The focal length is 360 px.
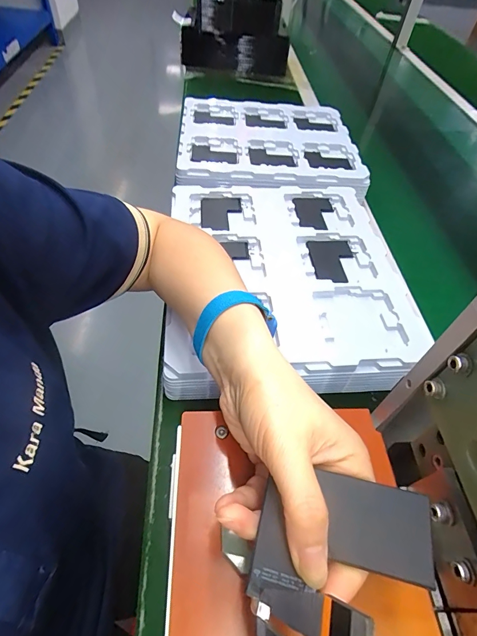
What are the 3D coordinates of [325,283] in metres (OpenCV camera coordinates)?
(0.102, -0.041, 0.419)

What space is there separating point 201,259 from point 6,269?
13.9 centimetres

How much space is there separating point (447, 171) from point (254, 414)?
35.29 inches

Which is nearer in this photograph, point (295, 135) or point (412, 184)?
point (295, 135)

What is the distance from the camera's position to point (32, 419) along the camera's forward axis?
8.15 inches

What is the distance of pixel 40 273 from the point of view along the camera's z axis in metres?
0.26

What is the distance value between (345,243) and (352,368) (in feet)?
0.65

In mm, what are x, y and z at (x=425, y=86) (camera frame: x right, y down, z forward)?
(613, -757, 1167)

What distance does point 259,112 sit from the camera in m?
0.71

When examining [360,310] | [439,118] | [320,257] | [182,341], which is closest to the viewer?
[182,341]

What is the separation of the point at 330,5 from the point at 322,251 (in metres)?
1.69

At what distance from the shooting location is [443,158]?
0.83 m

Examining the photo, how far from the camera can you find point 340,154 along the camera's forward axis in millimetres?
641

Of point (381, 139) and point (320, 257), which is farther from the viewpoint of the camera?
point (381, 139)

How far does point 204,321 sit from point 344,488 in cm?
13.9

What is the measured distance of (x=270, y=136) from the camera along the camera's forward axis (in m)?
0.66

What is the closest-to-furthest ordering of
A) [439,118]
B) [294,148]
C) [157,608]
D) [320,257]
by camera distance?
[157,608] < [320,257] < [294,148] < [439,118]

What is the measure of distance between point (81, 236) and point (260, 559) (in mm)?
247

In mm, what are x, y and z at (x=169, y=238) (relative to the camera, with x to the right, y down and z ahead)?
(-64, -74, 333)

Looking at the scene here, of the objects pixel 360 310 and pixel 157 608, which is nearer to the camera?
pixel 157 608

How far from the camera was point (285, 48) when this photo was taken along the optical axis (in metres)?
1.24

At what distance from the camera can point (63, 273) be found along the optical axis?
0.915 ft

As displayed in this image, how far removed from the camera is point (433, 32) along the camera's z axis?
1.52m
